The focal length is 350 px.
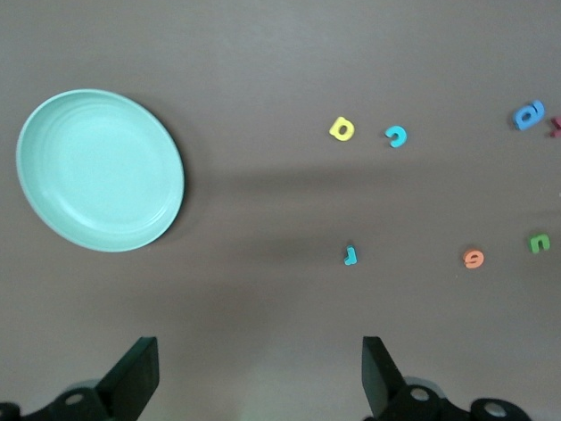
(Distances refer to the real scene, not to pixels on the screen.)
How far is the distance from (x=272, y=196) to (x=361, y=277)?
17.0 centimetres

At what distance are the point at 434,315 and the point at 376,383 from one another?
0.430 meters

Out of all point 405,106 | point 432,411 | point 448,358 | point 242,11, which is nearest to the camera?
point 432,411

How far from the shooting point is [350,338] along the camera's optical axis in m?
0.513

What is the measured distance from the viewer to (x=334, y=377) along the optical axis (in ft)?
1.758

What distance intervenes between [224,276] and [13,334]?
339 millimetres

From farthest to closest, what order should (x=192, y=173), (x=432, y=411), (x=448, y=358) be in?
(x=448, y=358) > (x=192, y=173) > (x=432, y=411)

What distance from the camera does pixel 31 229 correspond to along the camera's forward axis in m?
0.466

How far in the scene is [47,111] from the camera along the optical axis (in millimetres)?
396

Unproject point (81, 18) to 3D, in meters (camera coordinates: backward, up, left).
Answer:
(-0.387, 0.215, 0.223)

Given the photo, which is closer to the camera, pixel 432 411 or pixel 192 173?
pixel 432 411

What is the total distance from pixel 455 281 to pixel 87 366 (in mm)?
568

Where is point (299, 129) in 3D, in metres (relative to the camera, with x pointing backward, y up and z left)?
(-0.422, 0.098, -0.023)

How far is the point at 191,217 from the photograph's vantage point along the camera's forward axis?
18.00 inches

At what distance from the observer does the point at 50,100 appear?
383mm

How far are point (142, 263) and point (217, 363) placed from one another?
0.638 ft

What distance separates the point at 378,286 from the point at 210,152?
0.961 feet

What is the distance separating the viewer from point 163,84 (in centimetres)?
40.7

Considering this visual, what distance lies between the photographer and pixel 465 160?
431 millimetres

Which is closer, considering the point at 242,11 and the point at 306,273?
the point at 242,11

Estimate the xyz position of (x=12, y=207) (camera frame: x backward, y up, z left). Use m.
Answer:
(-0.456, 0.004, 0.355)

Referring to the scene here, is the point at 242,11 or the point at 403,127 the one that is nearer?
the point at 242,11

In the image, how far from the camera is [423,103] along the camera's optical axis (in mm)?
410
